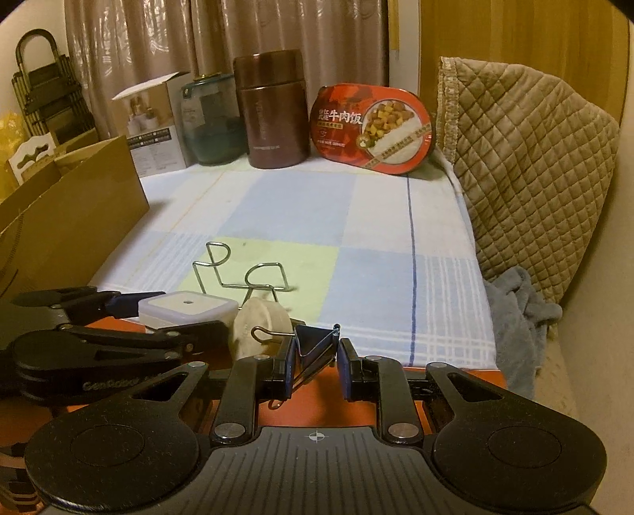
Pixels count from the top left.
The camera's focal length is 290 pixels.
1. Compare the depth of the red meal tray seen at (373, 131) and the cardboard box seen at (71, 222); which is closer to the camera? Answer in a sentence.
The red meal tray seen at (373, 131) and the cardboard box seen at (71, 222) differ in depth, and the closer of them is the cardboard box.
2. What's the depth of the white carton seen at (155, 119) in this frame? I need it in inches. Answer in a sentence.
The estimated depth of the white carton seen at (155, 119) from the camera is 16.9 in.
3. What's the camera depth reading for the blue binder clip seen at (315, 345)? I need it in inches. Answer in a sentence.
In this image, the depth of the blue binder clip seen at (315, 345) is roughly 5.3 in.
4. Where along the depth axis is the quilted cover seen at (527, 178), counting from the camera? I need it in inches. Answer in a sentence.
The camera sees the quilted cover seen at (527, 178) at a depth of 16.8 in.
5. Give me the range from the camera to point (257, 311). I need it in inches. Answer in a sentence.
The range from the camera to point (257, 311) is 7.8 in.
6. From where the camera is, is the brown flask seen at (274, 111) the more distant one compared to point (157, 76)?
No
7. What depth does the camera see point (116, 166) at? I need it in inches. Answer in a sentence.
The camera sees point (116, 166) at a depth of 12.6 in.
8. how far past point (298, 414) is point (114, 168), depth-wise
I need it in inches. Answer in a sentence.
Point (114, 168) is farther from the camera than point (298, 414) by 5.2 in.
